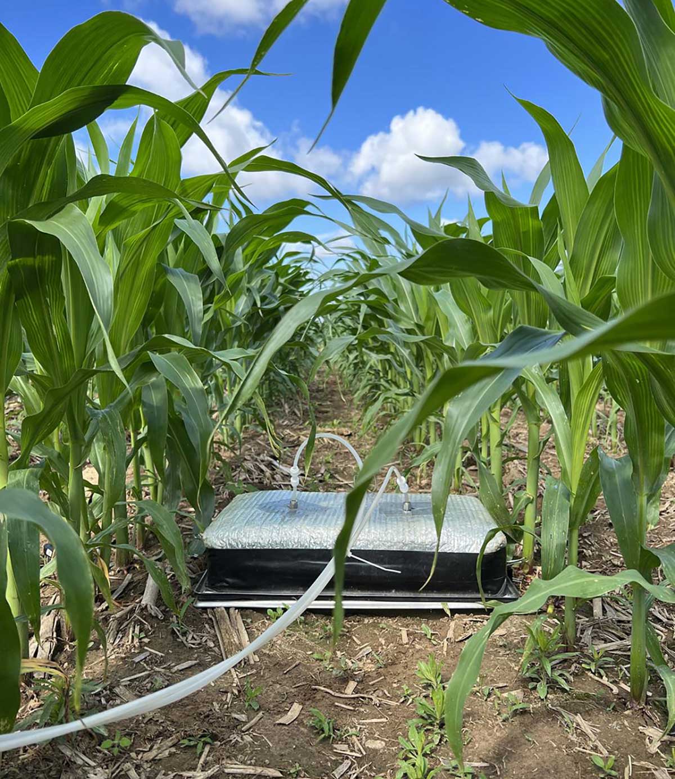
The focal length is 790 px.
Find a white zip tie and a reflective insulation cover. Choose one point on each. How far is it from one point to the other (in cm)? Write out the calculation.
White zip tie: at (373, 563), depth ≈ 135.0 cm
Reflective insulation cover: at (378, 550), depth ≈ 134.7 cm
Gap in the image plane ≈ 2.4 cm
Depth gap = 135.0 − 134.7 = 0.3 cm
Total distance = √(gap in the image plane² + depth gap²) = √(2.4² + 0.3²) = 2.4 cm
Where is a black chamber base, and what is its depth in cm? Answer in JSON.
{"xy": [357, 574], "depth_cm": 136.4}
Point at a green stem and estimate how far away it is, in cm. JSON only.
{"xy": [640, 622], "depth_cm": 106.7}
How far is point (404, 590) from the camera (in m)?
1.37
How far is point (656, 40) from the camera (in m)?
0.80
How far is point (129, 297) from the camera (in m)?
1.16
